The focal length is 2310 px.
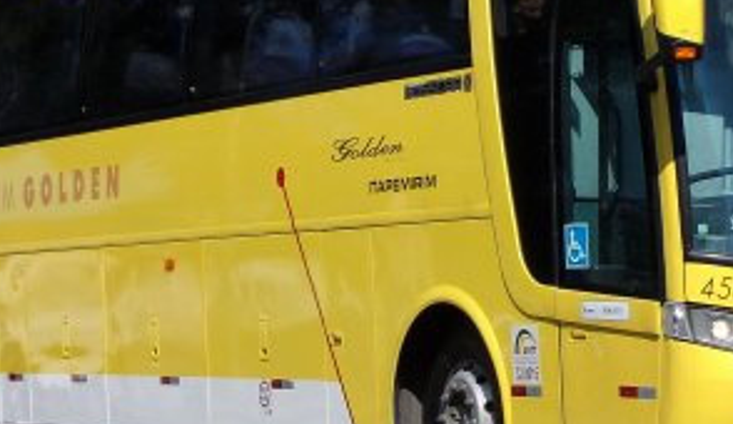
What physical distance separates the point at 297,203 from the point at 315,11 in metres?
1.13

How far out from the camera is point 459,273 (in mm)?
11807

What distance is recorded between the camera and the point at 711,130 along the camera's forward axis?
1019 cm

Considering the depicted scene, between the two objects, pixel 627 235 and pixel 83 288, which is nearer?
pixel 627 235

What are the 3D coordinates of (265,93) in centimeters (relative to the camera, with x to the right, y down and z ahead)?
(-60, -70, 1371)

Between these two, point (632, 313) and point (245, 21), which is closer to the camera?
point (632, 313)

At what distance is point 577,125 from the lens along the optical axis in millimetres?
10896

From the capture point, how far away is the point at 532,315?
11.2m

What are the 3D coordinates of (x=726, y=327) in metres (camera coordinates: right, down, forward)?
(1.56, 0.51, 10.00)

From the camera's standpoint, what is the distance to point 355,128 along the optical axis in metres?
12.7

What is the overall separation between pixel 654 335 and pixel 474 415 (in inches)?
68.5

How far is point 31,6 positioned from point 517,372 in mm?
7122

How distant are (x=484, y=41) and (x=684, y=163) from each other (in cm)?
173

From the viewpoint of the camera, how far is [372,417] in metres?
12.6

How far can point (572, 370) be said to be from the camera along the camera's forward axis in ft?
35.6

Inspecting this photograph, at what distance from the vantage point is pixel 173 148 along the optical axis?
14.8 metres

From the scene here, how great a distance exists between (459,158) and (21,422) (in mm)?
6547

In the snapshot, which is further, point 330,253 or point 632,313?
point 330,253

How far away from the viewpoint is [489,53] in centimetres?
1148

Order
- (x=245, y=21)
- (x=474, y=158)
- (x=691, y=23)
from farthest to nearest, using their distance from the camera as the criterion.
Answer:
(x=245, y=21) → (x=474, y=158) → (x=691, y=23)

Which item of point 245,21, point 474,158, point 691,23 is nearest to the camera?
point 691,23

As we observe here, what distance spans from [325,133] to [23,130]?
15.2 feet

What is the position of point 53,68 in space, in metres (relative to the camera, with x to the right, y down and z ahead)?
(-2.23, -1.03, 16.67)
